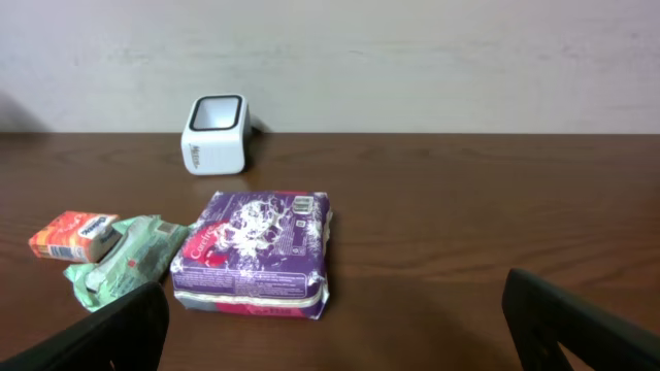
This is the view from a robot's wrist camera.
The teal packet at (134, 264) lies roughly 26.2cm from the fingertips.
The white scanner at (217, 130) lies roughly 41.5cm from the fingertips.
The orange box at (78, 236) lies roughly 34.5cm from the fingertips.
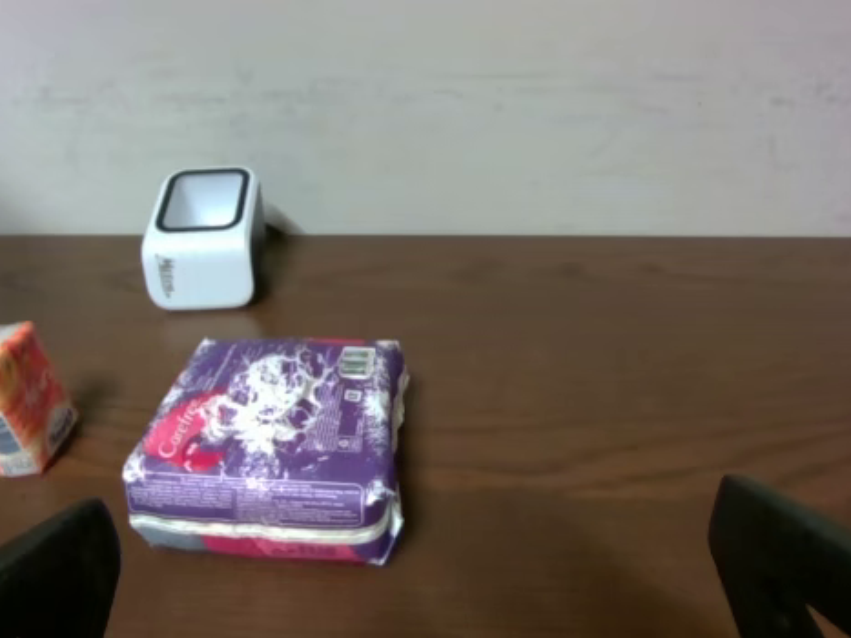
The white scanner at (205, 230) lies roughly 41.5cm from the fingertips.
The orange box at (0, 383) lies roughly 29.6cm from the fingertips.
